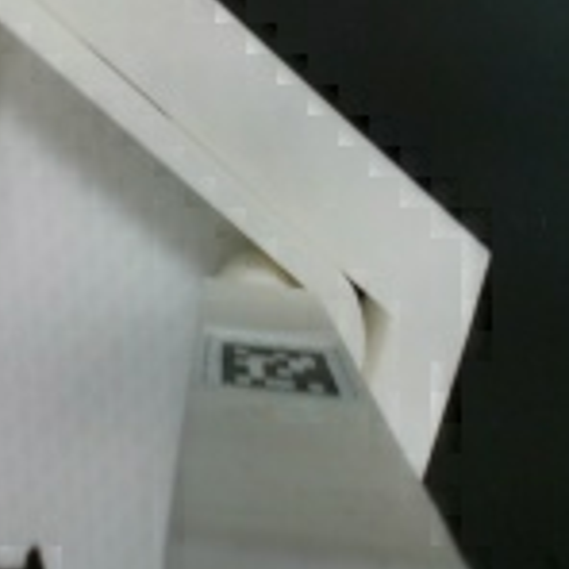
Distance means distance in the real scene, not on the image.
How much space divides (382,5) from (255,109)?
0.169 ft

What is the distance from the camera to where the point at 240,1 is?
0.591 ft

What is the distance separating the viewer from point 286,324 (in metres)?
0.132

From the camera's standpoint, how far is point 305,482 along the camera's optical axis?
0.074 m

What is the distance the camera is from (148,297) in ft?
0.599

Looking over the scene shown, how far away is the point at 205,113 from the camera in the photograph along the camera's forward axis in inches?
6.09

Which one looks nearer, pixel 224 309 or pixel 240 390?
pixel 240 390

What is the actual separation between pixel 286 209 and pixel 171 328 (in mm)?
47

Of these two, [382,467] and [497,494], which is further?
[497,494]

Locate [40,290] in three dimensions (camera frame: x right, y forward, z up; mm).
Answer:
(-74, 180, -1)

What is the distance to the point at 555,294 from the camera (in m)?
0.197

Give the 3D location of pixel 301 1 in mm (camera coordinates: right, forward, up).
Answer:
(5, 182, 47)

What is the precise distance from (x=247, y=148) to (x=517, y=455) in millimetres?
108

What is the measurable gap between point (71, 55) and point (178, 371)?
6.2 cm

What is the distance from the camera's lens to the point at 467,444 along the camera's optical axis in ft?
0.651

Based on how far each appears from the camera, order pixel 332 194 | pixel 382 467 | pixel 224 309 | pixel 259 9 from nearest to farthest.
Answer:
pixel 382 467 < pixel 224 309 < pixel 332 194 < pixel 259 9

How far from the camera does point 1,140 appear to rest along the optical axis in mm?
175

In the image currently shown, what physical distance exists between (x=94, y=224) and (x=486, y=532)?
0.447 feet

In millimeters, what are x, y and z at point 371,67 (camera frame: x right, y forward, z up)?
(26, 186, 37)

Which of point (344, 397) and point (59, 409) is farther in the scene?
point (59, 409)

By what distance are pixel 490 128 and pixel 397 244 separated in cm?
4.8

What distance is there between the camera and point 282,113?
156 mm

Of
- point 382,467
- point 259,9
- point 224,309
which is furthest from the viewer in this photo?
point 259,9
